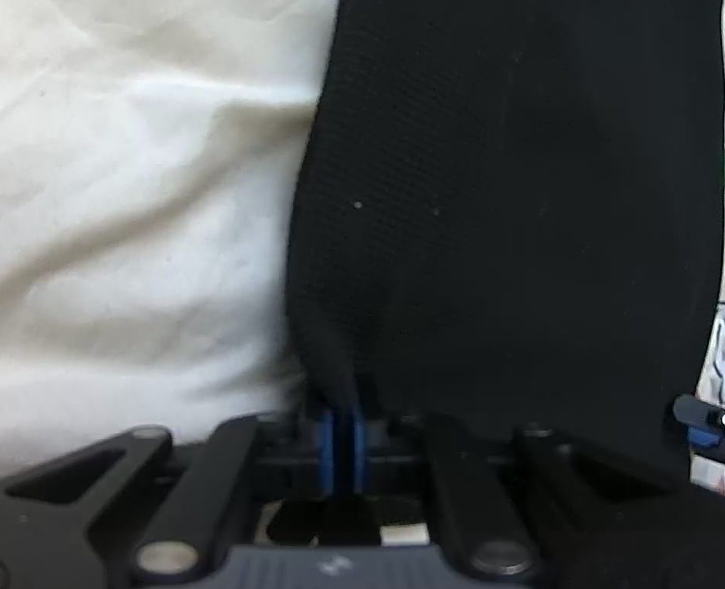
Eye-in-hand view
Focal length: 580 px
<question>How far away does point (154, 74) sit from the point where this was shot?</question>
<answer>About 0.121 meters from the camera.</answer>
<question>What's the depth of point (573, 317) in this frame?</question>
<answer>It's 0.224 meters away.</answer>
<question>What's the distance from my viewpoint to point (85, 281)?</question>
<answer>It's about 0.118 meters away.</answer>
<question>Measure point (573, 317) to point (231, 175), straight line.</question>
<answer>Looks like 0.152 meters.</answer>
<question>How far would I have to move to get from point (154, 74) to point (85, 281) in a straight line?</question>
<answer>Roughly 0.051 meters in a straight line.</answer>
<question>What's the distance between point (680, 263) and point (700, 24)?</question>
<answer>Roughly 0.170 meters.</answer>
